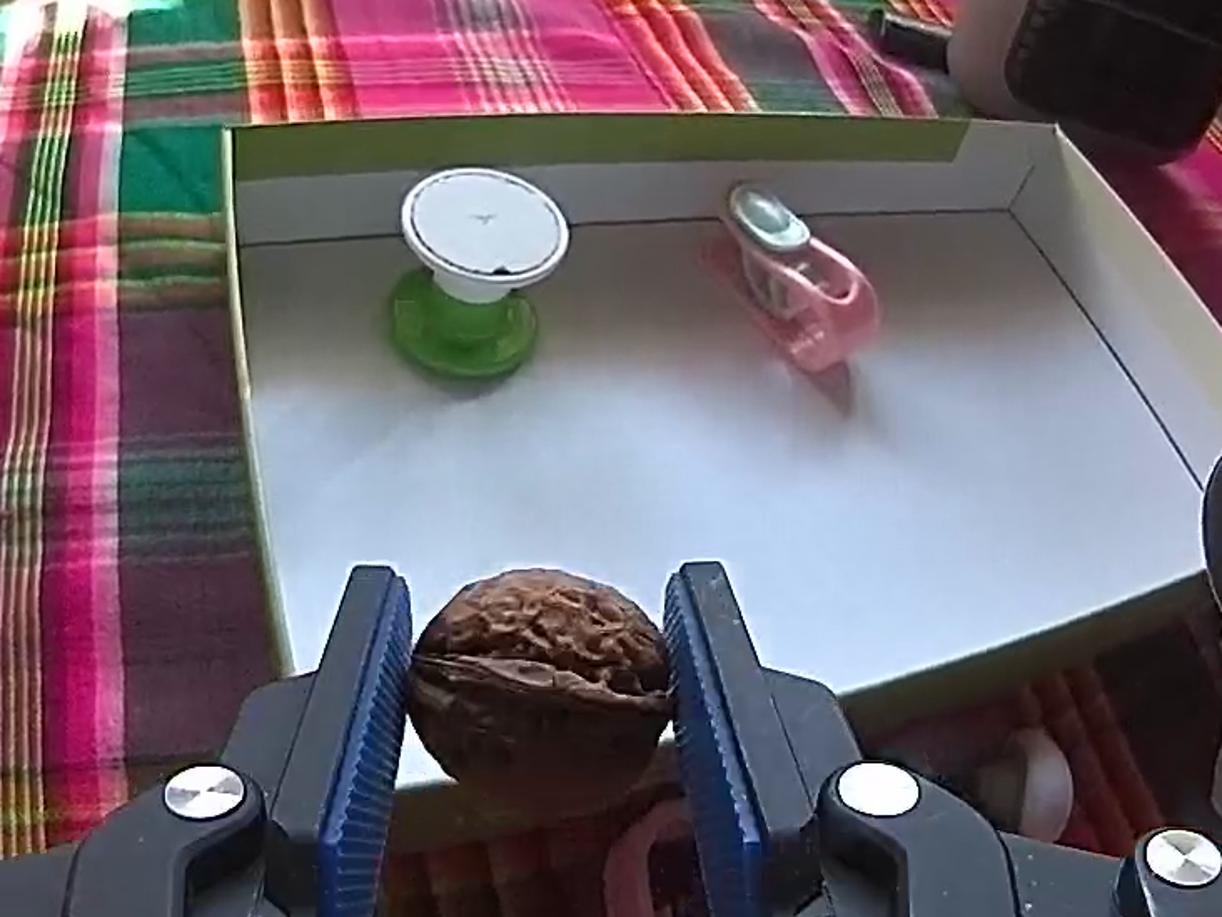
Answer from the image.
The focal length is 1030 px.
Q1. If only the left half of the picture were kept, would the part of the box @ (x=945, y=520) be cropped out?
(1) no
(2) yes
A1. 2

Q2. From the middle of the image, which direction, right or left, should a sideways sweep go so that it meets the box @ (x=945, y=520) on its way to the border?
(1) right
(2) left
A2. 1

